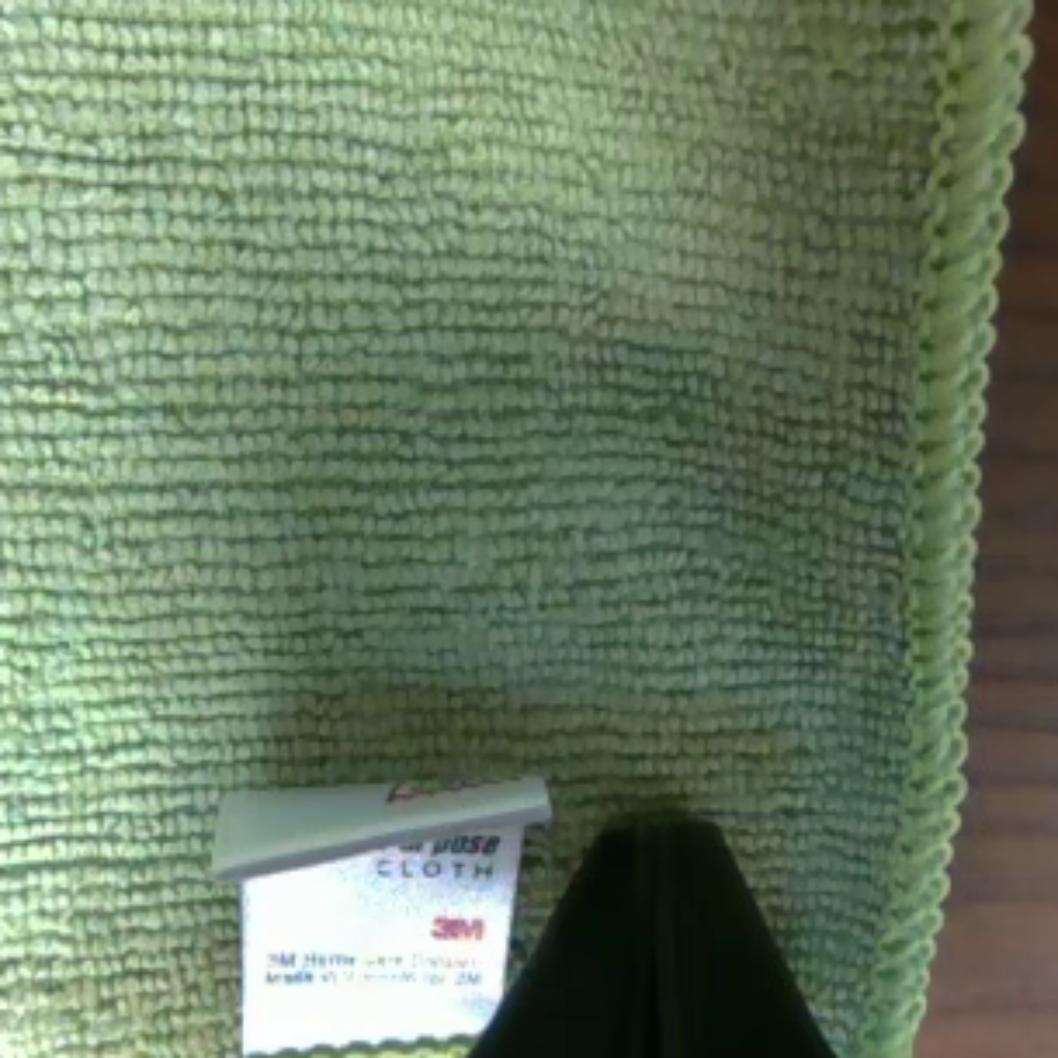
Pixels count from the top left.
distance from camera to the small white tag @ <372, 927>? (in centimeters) 8.9 cm
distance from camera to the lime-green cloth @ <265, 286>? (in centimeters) 7.8 cm
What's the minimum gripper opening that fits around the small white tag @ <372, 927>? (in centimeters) 2.0 cm
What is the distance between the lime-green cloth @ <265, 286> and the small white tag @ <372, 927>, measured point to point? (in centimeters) 5.0 cm
